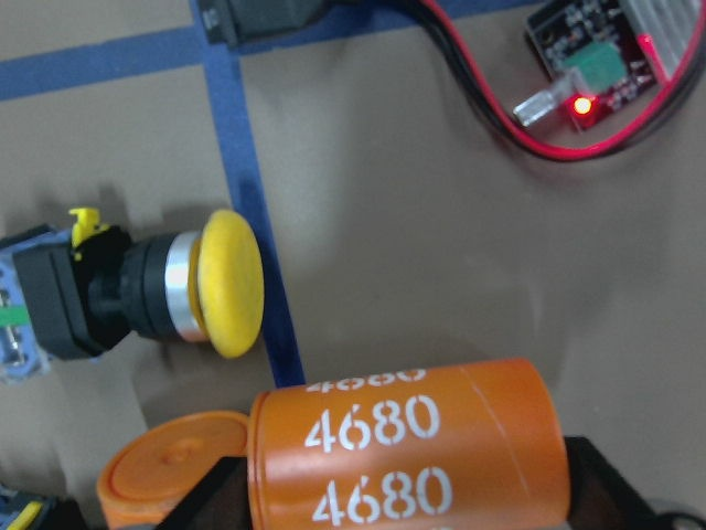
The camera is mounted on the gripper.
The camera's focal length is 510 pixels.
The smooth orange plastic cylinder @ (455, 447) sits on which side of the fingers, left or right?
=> right
